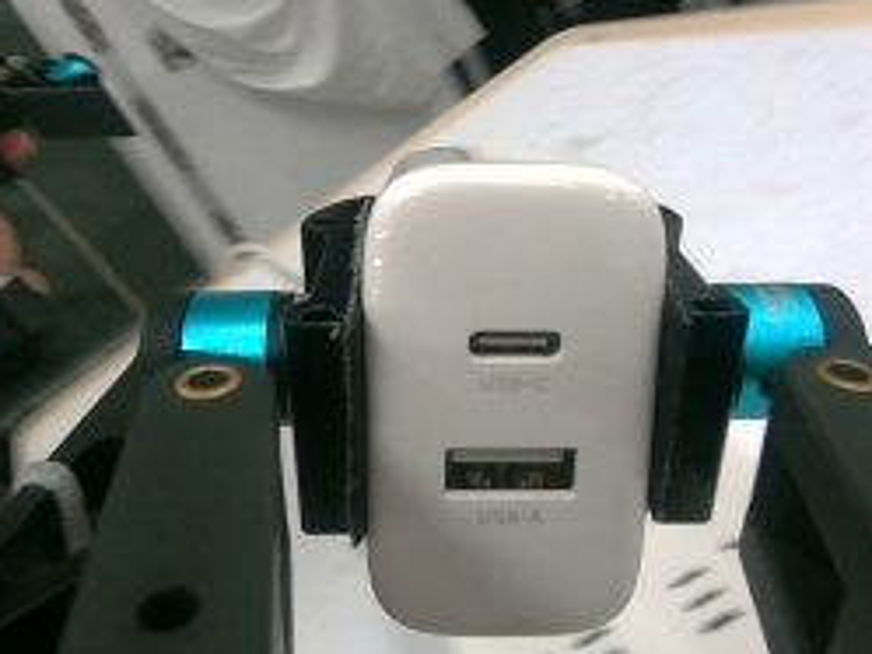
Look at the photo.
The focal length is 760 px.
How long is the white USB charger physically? Based on the photo, the length of the white USB charger is estimated at 5.8 centimeters.
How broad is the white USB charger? From the image, the width of the white USB charger is estimated at 3.4 centimeters.
